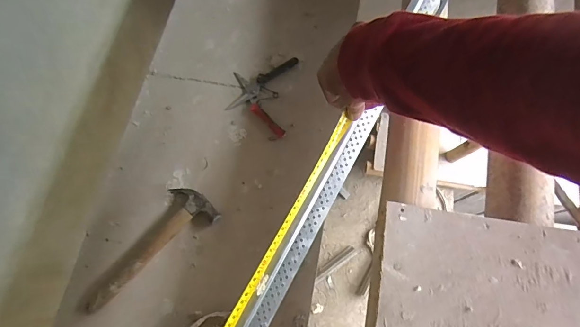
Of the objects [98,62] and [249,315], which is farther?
[98,62]

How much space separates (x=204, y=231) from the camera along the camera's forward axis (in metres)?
0.628

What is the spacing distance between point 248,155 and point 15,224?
47.0cm

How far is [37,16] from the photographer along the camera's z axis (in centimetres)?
64.5

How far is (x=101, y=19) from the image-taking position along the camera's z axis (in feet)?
2.768

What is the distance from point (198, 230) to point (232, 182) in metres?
0.107

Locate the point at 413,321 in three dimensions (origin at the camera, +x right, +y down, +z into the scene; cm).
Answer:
(14.2, 18.1, 39.8)

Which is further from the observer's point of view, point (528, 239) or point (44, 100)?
point (44, 100)

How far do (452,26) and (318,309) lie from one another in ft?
5.774

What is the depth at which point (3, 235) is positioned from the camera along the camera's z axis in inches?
25.55

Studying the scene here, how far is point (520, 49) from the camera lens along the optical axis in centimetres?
22.9

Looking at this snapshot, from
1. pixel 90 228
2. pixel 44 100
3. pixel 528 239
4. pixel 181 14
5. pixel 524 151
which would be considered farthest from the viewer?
pixel 181 14

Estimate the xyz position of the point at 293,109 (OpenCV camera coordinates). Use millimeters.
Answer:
(7, -107, 688)

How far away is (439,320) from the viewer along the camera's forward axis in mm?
396

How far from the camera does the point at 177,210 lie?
2.041 ft

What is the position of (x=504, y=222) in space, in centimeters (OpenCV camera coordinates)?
(26.0, 7.2, 42.1)

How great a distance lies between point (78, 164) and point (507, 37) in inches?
34.05

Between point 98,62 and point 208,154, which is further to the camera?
point 98,62

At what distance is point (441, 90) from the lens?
0.277 metres

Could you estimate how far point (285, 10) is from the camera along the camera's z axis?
75.8cm

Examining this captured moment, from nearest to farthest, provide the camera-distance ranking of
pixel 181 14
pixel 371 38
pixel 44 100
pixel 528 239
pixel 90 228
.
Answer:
pixel 371 38
pixel 528 239
pixel 90 228
pixel 44 100
pixel 181 14

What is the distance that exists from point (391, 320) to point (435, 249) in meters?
0.099

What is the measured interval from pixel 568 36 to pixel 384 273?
29.8 centimetres
